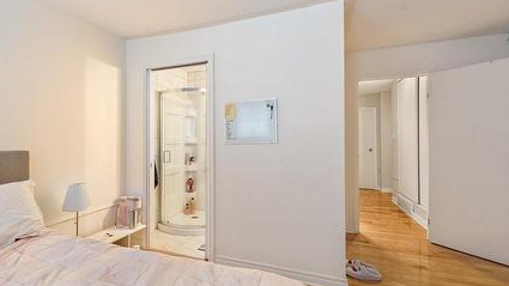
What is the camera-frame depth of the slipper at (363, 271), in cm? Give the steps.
Opposite edges: (345, 266), (381, 276)
Real span across the line of sight: about 33.1 cm
Apparent span = sqrt((381 - 345)^2 + (276 - 266)^2) = 37 px
Focal length: about 240 px
Depth = focal length * real span / apparent span = 240 * 33.1 / 37 = 214.7 cm
